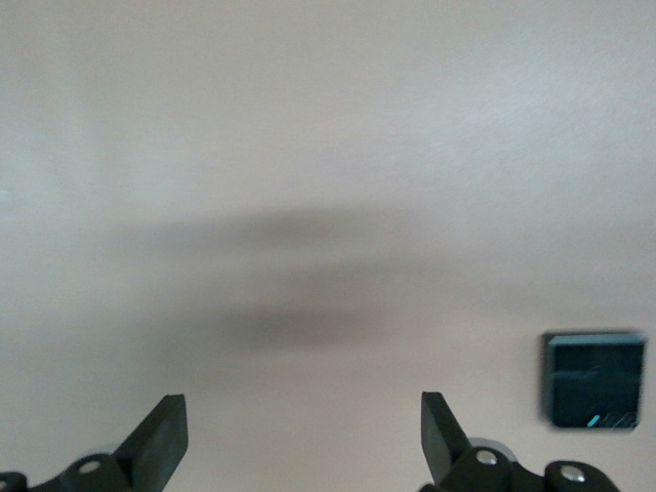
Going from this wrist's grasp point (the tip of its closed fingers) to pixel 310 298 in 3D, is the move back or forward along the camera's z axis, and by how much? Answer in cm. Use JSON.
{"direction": "forward", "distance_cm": 18.2}

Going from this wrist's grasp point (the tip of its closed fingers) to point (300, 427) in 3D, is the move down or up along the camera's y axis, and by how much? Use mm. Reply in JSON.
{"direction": "down", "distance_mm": 105}

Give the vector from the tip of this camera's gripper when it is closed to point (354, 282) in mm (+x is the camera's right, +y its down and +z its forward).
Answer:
(30, -35, 175)

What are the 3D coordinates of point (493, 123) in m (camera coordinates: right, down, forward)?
(0.124, -0.097, 0.303)

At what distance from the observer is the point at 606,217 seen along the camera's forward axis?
30.7 cm

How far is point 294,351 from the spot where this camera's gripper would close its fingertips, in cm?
19.7

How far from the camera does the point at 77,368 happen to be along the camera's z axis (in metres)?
0.39

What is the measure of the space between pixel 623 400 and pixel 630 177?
184 mm

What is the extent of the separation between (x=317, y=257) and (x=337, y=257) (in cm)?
1.7

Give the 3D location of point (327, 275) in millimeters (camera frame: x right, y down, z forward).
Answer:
(-3, 21, 341)

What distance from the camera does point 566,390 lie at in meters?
0.33

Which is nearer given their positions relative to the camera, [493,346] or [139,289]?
[493,346]

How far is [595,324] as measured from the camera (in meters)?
0.32

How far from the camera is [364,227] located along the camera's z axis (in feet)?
1.08

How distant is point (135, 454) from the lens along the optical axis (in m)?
0.11

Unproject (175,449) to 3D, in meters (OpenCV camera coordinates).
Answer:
(-0.055, 0.070, 0.139)

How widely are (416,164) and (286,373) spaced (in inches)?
8.51

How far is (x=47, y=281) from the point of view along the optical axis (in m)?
0.37

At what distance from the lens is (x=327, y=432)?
370 mm

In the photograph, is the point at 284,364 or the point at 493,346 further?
the point at 284,364

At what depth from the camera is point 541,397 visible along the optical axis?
341mm

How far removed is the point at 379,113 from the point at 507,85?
0.10m

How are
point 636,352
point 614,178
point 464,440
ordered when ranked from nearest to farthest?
1. point 464,440
2. point 614,178
3. point 636,352

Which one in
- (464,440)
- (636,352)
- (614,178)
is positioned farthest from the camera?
(636,352)

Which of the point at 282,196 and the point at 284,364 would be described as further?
the point at 284,364

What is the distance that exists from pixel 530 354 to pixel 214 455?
310 mm

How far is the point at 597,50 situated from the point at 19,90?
462 mm
